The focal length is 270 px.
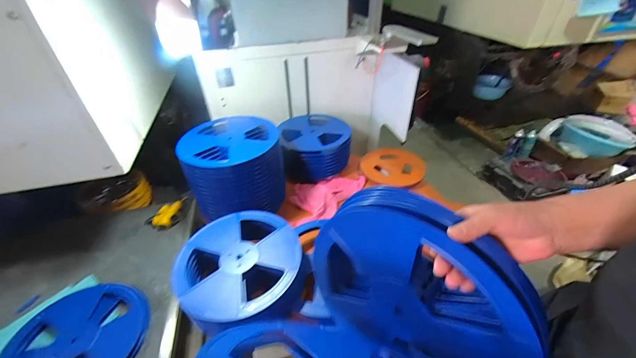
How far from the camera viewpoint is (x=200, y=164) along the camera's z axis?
810mm

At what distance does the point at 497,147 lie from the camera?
2.446 metres

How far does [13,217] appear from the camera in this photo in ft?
3.215

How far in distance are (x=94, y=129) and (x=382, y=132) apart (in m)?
1.236

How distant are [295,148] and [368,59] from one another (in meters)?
0.602

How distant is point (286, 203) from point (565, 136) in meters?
2.082

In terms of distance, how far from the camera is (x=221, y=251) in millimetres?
748

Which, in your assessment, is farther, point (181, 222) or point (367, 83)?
point (367, 83)

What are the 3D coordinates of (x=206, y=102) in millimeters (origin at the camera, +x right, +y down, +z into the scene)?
(-532, -367, 1305)

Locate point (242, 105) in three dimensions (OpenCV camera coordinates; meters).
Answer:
(-0.392, -0.383, 1.419)

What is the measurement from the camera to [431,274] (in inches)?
15.42

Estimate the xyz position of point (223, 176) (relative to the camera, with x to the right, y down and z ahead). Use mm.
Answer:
(-285, -8, 824)

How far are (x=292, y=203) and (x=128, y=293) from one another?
1.954 ft

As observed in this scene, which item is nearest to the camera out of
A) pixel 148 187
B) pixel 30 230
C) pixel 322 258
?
pixel 322 258

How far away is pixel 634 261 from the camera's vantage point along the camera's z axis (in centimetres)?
21.6

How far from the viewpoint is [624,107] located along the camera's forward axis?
5.965 feet

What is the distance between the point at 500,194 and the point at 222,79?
1920mm

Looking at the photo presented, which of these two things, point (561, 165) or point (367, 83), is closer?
point (367, 83)

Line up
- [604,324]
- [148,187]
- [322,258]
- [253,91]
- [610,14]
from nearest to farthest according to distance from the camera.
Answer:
[604,324], [322,258], [253,91], [148,187], [610,14]

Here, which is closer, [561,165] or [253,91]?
[253,91]

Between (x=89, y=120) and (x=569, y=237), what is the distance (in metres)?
0.919

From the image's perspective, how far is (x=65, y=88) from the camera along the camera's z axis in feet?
1.971

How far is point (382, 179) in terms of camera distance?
3.881 feet
